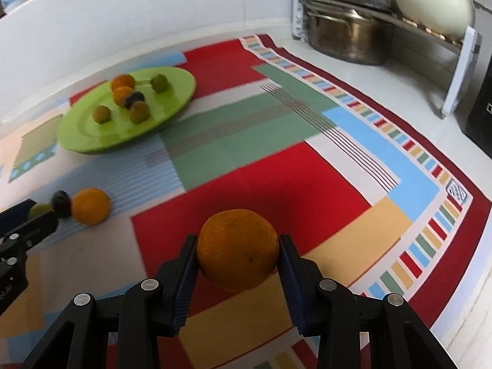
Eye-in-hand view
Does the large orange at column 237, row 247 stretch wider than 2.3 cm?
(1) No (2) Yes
2
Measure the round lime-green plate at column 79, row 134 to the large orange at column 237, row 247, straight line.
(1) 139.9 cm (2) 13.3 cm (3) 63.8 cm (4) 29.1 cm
4
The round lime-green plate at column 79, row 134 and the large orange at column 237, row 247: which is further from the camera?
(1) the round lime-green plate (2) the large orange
1
